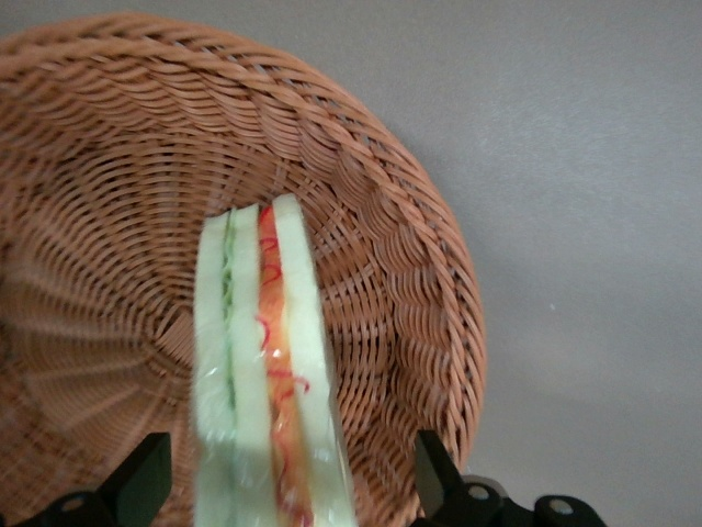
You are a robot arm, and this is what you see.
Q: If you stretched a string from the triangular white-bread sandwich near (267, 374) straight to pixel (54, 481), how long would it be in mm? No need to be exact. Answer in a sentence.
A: Pixel (54, 481) lies at a distance from the triangular white-bread sandwich near (267, 374) of about 174 millimetres.
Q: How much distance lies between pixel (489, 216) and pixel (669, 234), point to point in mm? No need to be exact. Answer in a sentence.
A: In the real scene, pixel (489, 216) and pixel (669, 234) are separated by 96 millimetres, point to point.
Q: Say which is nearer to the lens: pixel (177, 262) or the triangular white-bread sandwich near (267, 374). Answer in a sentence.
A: From the camera's viewpoint, the closer of pixel (177, 262) and the triangular white-bread sandwich near (267, 374) is the triangular white-bread sandwich near (267, 374).
